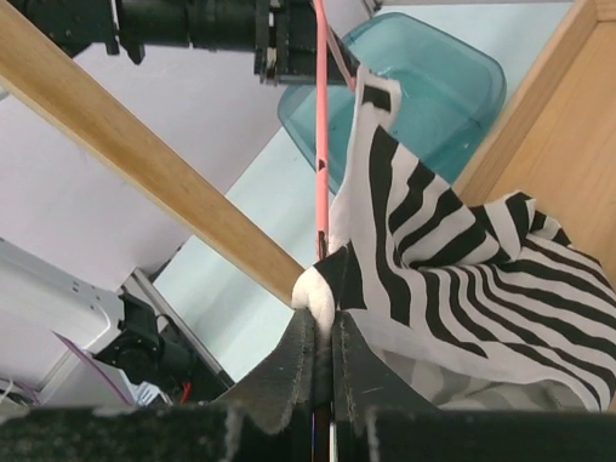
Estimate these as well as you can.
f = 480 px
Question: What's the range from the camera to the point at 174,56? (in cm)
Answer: 84.0 centimetres.

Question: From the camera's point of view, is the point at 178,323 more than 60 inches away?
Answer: No.

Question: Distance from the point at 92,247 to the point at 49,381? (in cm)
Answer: 26.4 centimetres.

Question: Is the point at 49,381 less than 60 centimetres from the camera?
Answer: No.

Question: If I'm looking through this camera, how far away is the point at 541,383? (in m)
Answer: 0.322 metres.

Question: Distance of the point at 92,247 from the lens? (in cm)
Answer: 86.8 centimetres.

